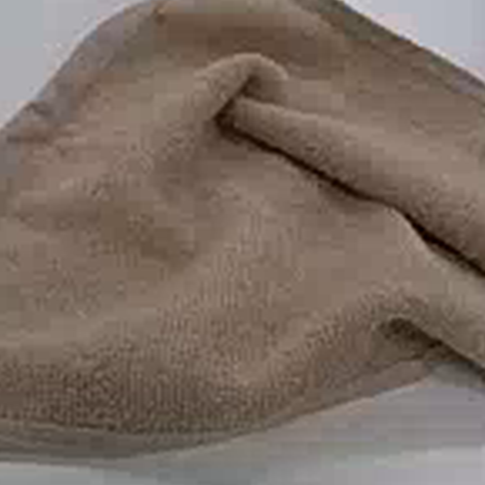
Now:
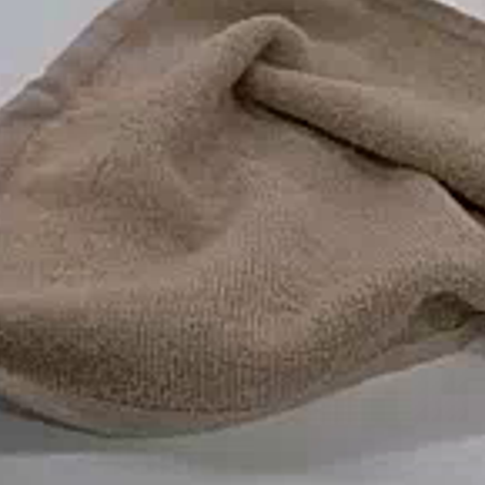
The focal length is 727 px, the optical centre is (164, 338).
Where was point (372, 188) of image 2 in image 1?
[343, 220]
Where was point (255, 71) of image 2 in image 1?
[236, 104]
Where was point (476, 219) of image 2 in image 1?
[435, 252]
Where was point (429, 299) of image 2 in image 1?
[389, 328]
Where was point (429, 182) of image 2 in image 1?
[395, 215]
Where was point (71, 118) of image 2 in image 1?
[64, 144]
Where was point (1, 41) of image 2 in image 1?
out of view
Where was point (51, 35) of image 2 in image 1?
[43, 54]
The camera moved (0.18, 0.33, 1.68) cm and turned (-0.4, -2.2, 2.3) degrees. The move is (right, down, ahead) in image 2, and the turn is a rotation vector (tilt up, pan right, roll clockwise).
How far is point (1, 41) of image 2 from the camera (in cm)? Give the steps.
Match in image 1: out of view, so can't triangulate
Depth by eye ≈ 35.4 cm
